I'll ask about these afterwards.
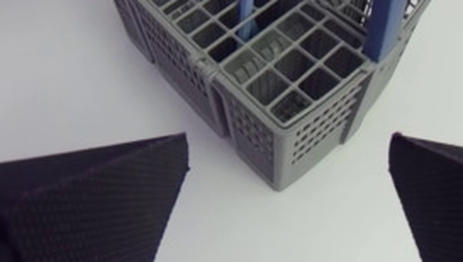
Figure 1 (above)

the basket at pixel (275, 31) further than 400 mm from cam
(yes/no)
no
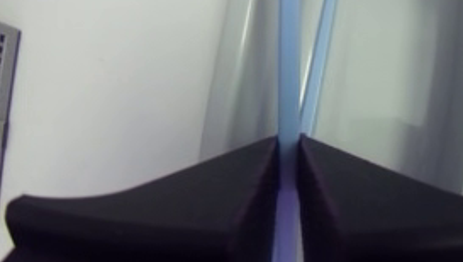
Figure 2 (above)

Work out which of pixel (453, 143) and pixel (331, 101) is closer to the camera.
pixel (453, 143)
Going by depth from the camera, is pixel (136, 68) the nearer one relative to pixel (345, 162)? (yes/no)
no
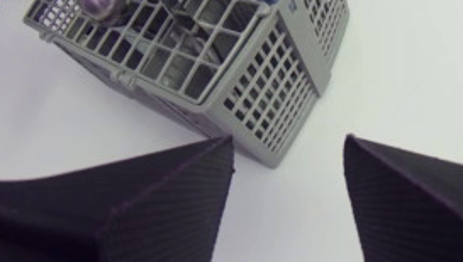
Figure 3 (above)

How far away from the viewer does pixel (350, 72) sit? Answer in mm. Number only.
283
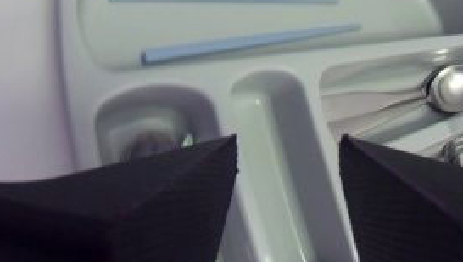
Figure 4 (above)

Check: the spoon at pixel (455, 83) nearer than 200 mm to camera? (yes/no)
no
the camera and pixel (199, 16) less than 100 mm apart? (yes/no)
no
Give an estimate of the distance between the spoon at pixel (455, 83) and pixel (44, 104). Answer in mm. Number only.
318
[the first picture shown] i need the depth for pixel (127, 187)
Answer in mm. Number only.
81
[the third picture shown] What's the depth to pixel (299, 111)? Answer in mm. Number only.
262
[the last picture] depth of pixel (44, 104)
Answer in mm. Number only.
187
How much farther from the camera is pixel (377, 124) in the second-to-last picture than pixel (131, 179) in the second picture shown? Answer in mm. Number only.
69
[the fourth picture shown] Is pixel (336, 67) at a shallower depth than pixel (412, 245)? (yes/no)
no
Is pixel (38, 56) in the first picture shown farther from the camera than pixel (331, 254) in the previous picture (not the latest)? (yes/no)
yes
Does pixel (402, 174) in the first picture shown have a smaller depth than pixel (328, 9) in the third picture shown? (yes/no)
yes
